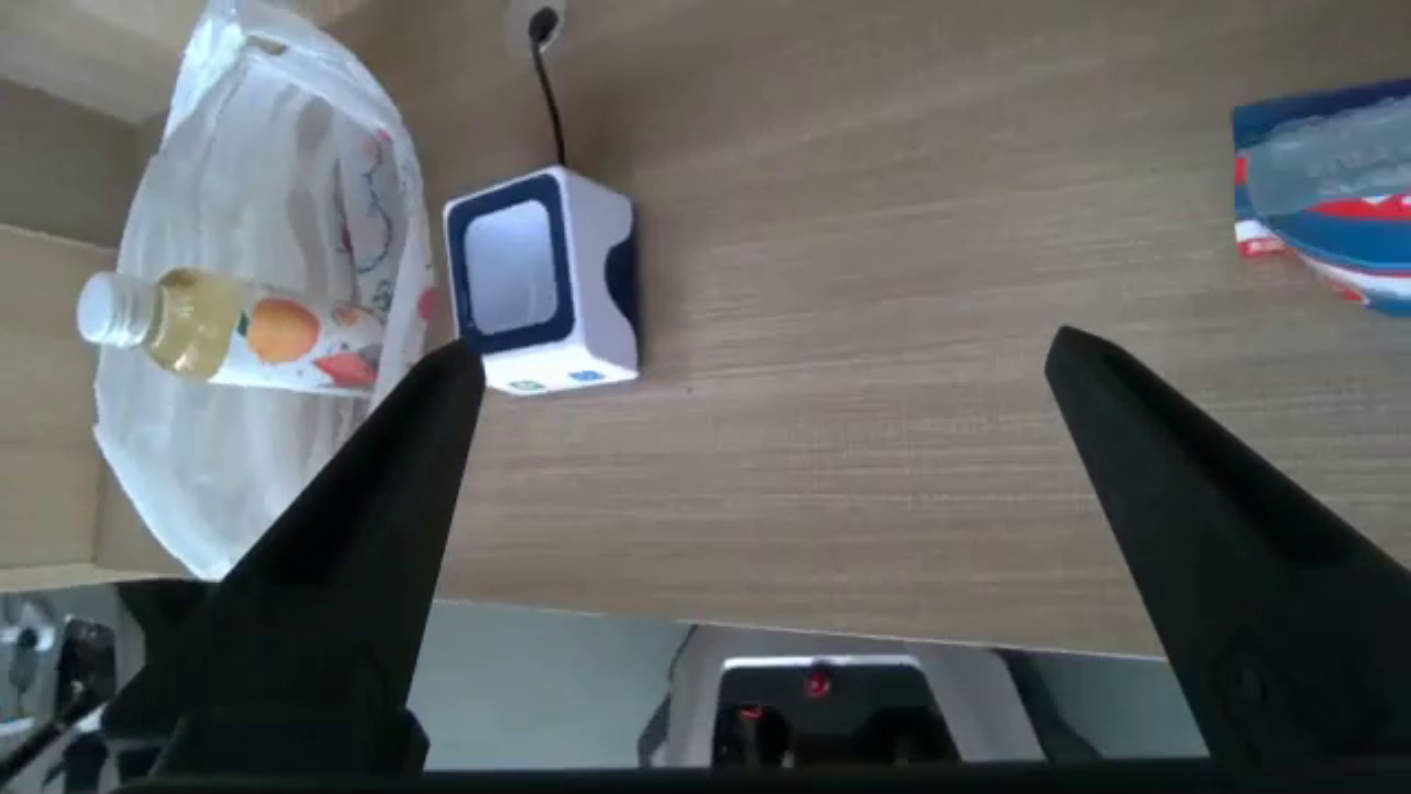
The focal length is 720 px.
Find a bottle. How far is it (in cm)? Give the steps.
Pixel: (232, 331)
Edge pixels: (218, 382), (238, 280)
Span in pixels = sqrt((238 - 218)^2 + (382 - 280)^2) = 104 px
Real span ≈ 6.2 cm
Distance = focal length * real span / span in pixels = 720 * 6.2 / 104 = 42.9 cm
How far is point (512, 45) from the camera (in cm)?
52.5
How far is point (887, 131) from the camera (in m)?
0.38
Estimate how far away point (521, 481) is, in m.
0.46
